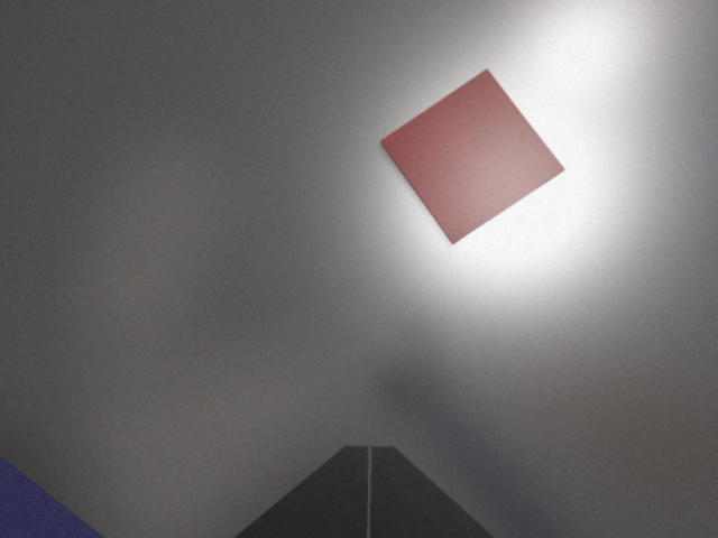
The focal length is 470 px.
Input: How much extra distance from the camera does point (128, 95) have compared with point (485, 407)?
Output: 40 millimeters
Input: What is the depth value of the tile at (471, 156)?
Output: 218 millimeters
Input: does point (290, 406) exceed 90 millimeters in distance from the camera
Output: Yes
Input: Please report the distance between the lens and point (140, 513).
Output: 222 millimeters
